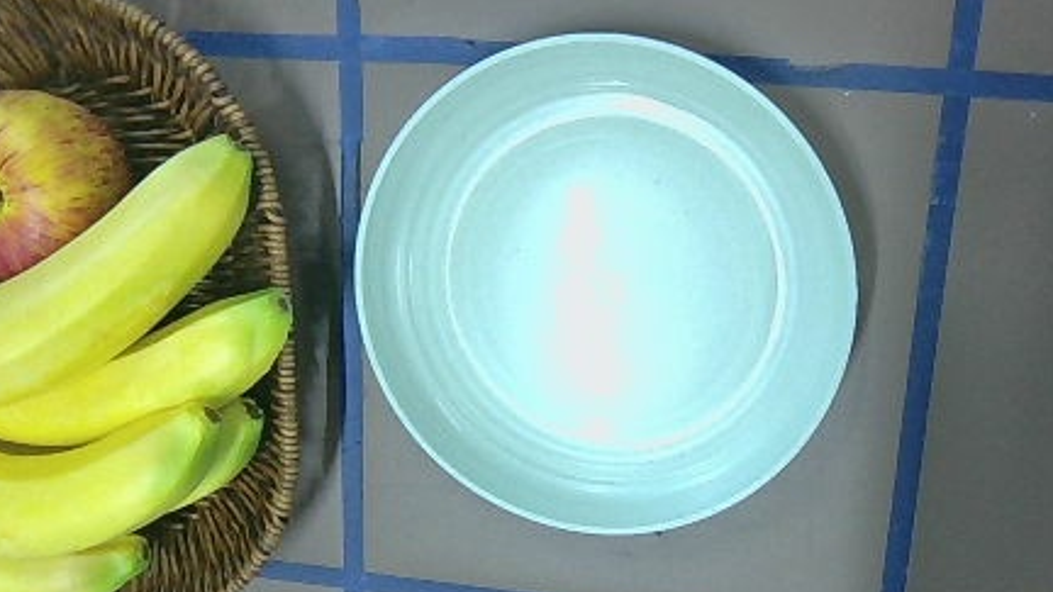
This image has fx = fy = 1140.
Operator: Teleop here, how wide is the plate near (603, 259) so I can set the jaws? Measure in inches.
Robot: The true width of the plate near (603, 259) is 7.6 in.
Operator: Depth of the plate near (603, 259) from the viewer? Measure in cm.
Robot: The depth of the plate near (603, 259) is 45.3 cm.
